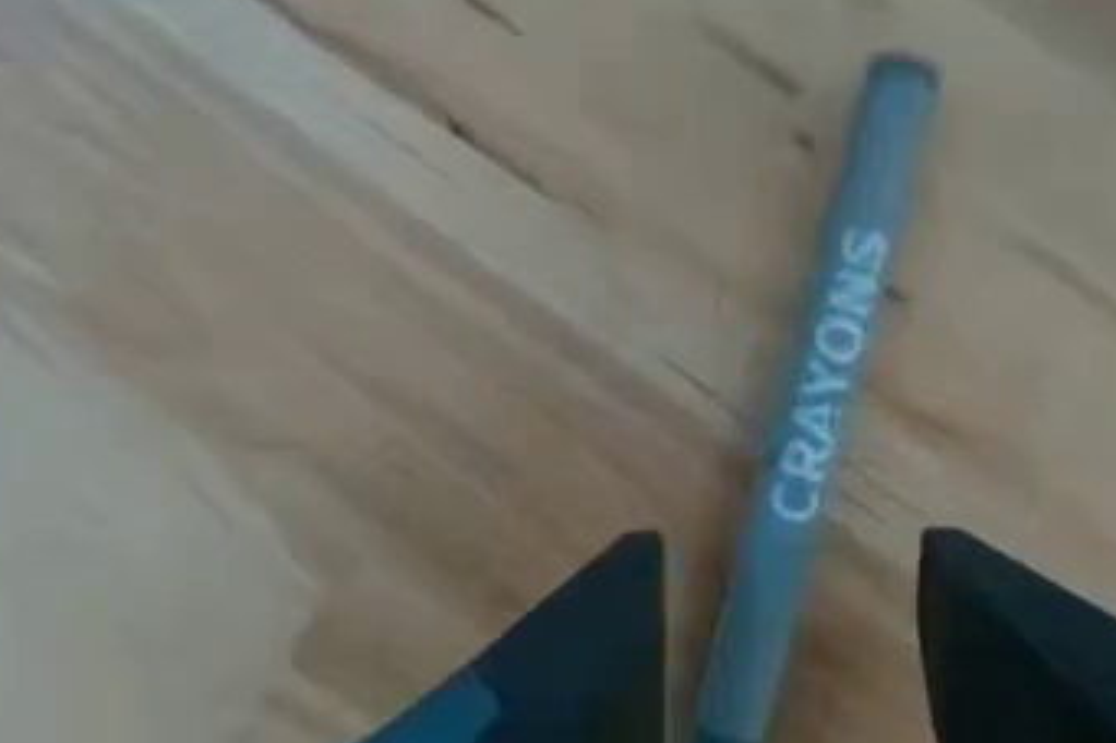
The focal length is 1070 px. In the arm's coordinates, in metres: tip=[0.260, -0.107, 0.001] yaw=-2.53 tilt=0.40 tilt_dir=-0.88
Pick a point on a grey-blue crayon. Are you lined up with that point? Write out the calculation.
Grey-blue crayon: at (823, 358)
Where the gripper would land: (802, 563)
Offset right in the image ≈ 0.002 m
Offset up in the image ≈ 0.023 m
Image right, in the arm's axes = (cos(yaw), sin(yaw)) = (cos(-2.53), sin(-2.53)) = (-0.819, -0.574)
Image up, in the arm's axes = (-sin(yaw), cos(yaw)) = (0.574, -0.819)
Move = offset right × image right + offset up × image up = 0.002 × (-0.819, -0.574) + 0.023 × (0.574, -0.819) = (0.012, -0.020) m
Target = tip + move = (0.260, -0.107) + (0.012, -0.020) = (0.272, -0.127) m
Distance to move = √(0.012² + (-0.020)²) = 0.023 m
Lined up (within 0.02 m)? 0.023 ≥ 0.02, so no
